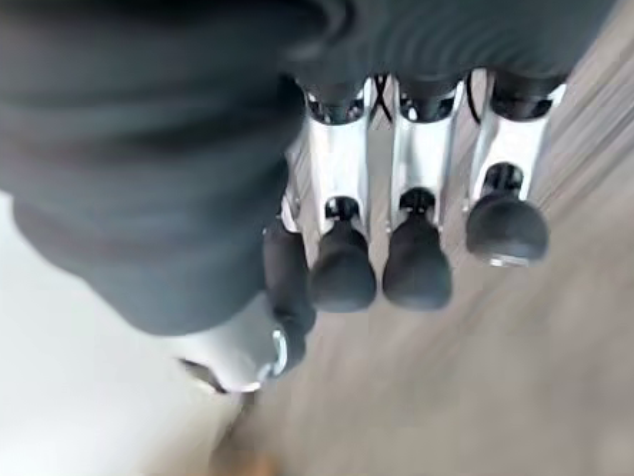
(1) Pixel x=554, y=23 to pixel x=54, y=129, how far? I need it in centimetres. Leave out the unit.
Solution: 7.1
(2) Pixel x=127, y=273 and pixel x=424, y=167: distance? I need it in centimetres. Leave out the unit.
Solution: 8.6
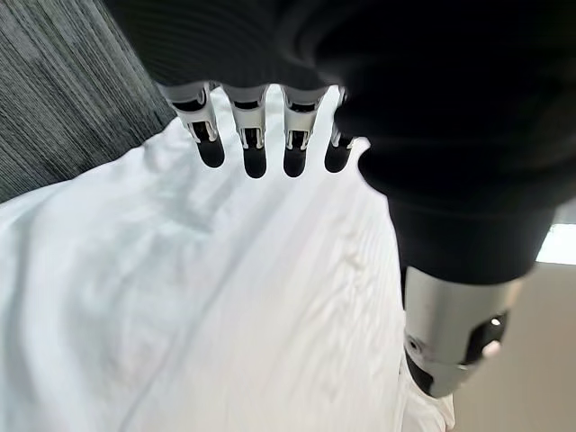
(3) Pixel x=105, y=410 to pixel x=22, y=157, how far? I need it in centimetres. Leave out the unit.
Solution: 50.1
(4) Pixel x=68, y=92 and pixel x=170, y=296: distance? I need it in centimetres. Leave out the unit.
Solution: 52.6
